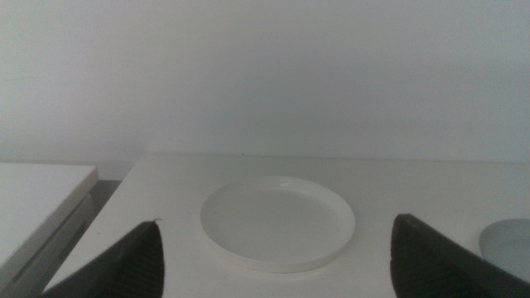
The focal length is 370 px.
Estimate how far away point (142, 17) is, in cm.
56.5
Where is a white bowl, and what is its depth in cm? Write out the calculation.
Position in the image: (277, 223)
Edge pixels: (201, 224), (354, 224)
Span in the image = 354 − 201 = 153 px
Real span ≈ 18.7 cm
Distance from the camera = focal length × real span ÷ span in the image = 370 × 18.7 ÷ 153 = 45.2 cm
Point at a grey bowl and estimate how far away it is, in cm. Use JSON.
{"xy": [509, 243], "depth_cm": 44.1}
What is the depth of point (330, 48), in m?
0.583
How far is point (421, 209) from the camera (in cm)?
51.6
